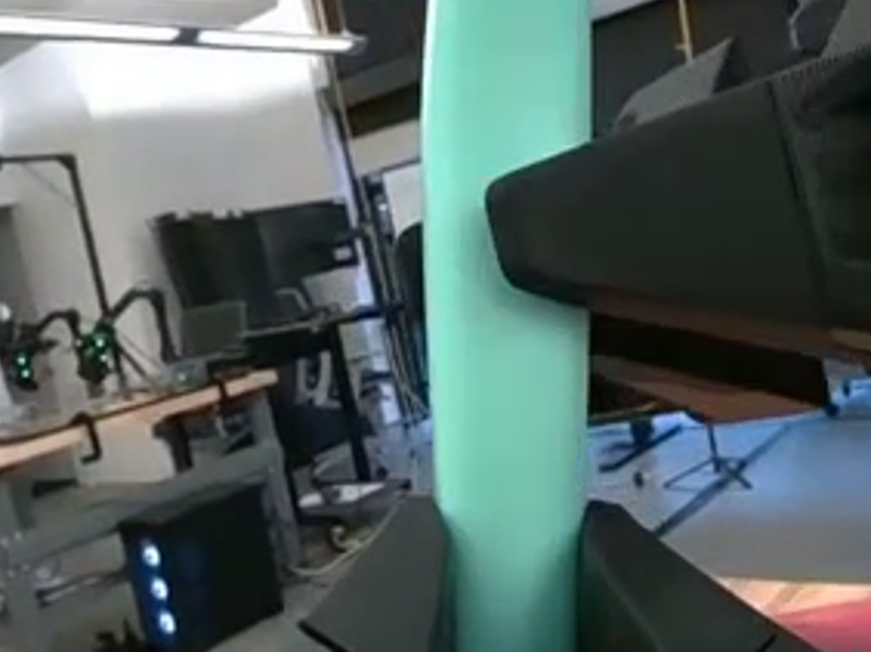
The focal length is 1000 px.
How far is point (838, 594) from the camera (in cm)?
73.4
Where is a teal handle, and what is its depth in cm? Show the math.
Location: (508, 341)
Edge pixels: (433, 410), (585, 410)
Span in pixels = 585 - 433 = 152 px
Real span ≈ 1.5 cm
Distance = focal length · real span / span in pixels = 1000 · 1.5 / 152 = 9.9 cm
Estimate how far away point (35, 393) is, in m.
3.585
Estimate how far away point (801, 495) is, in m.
3.458
